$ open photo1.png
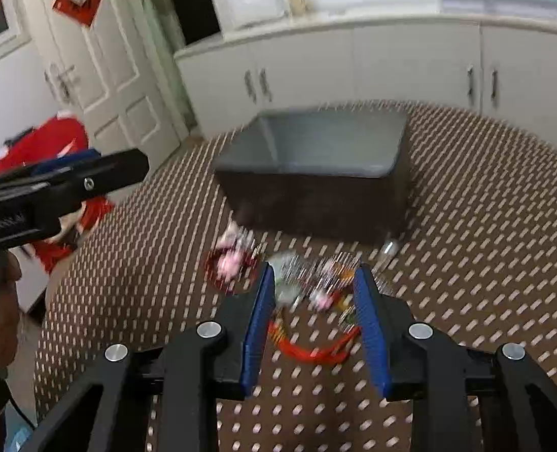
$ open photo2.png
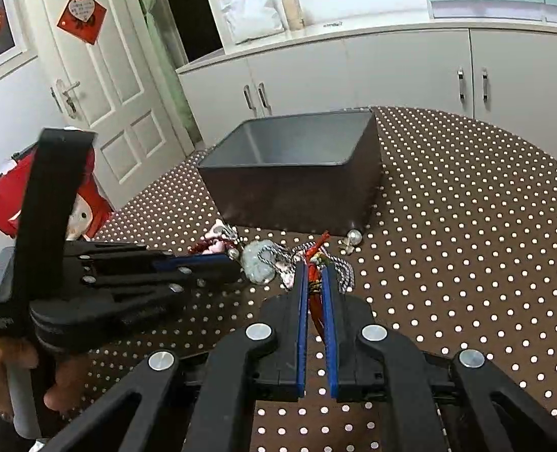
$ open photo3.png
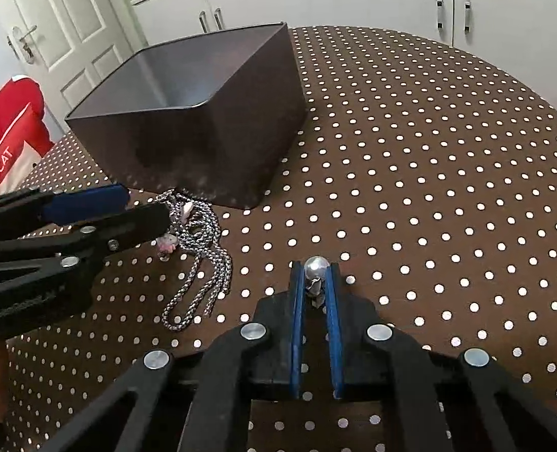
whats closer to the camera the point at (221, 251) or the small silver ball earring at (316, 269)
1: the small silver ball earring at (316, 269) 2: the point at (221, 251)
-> 1: the small silver ball earring at (316, 269)
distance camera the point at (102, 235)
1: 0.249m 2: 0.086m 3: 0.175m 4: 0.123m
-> 4: 0.123m
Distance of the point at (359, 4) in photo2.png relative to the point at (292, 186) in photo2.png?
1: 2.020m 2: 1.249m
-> 2: 1.249m
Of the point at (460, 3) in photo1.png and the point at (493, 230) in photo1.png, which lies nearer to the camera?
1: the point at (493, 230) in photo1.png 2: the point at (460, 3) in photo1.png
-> 1: the point at (493, 230) in photo1.png
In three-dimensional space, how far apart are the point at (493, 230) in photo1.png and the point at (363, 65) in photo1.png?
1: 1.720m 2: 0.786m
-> 2: 0.786m
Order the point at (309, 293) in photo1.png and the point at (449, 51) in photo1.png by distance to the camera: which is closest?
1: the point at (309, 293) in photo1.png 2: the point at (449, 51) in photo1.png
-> 1: the point at (309, 293) in photo1.png
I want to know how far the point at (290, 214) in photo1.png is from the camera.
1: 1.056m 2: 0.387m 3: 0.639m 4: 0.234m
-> 4: 0.234m
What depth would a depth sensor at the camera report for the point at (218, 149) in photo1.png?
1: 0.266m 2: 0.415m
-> 2: 0.415m
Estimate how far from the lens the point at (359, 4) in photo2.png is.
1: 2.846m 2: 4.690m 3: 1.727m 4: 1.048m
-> 4: 1.048m
